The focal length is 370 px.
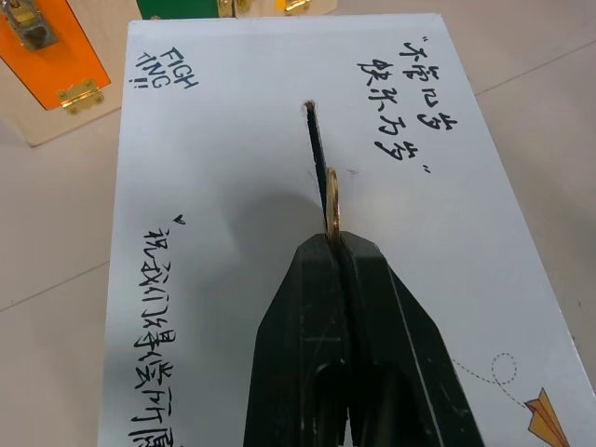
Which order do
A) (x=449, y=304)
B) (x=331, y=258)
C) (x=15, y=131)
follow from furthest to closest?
(x=15, y=131) > (x=449, y=304) > (x=331, y=258)

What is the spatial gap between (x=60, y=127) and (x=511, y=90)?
0.385 metres

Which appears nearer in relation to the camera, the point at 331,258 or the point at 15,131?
the point at 331,258

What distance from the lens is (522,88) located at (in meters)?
0.328

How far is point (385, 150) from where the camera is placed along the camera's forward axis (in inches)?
4.86

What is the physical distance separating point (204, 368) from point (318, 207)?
0.181ft

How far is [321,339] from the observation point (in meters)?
0.061

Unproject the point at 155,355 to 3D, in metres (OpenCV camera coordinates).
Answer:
(-0.036, 0.034, 0.093)

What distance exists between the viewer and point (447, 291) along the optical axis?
0.106 meters

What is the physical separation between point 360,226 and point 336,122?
0.039 metres

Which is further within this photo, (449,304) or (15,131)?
(15,131)

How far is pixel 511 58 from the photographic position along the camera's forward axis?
34.3 cm

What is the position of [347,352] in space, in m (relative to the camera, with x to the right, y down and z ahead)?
(0.008, 0.021, 0.060)

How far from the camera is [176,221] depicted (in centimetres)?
10.8

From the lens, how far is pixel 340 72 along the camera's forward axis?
13.4cm

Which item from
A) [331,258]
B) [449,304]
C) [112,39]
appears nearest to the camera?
[331,258]

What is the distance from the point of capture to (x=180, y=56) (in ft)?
0.434

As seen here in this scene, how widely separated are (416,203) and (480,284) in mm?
31

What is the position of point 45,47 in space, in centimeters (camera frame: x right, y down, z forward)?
(-15.6, -11.0, 22.3)

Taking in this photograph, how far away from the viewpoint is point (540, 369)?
9.9 cm

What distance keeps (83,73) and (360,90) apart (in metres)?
0.218

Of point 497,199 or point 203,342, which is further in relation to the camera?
point 497,199

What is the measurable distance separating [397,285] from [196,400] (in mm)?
58
